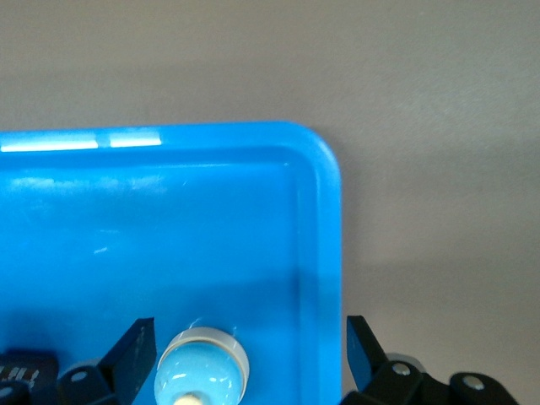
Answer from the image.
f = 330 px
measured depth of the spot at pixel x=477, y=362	0.23 metres.
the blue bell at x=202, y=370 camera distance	0.21 metres.
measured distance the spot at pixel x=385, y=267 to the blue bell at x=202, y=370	0.14 metres.
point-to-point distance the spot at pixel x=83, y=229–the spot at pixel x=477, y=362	0.30 metres.
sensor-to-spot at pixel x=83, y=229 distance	0.23 metres.
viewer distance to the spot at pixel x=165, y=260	0.23 metres.
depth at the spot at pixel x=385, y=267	0.23 metres.
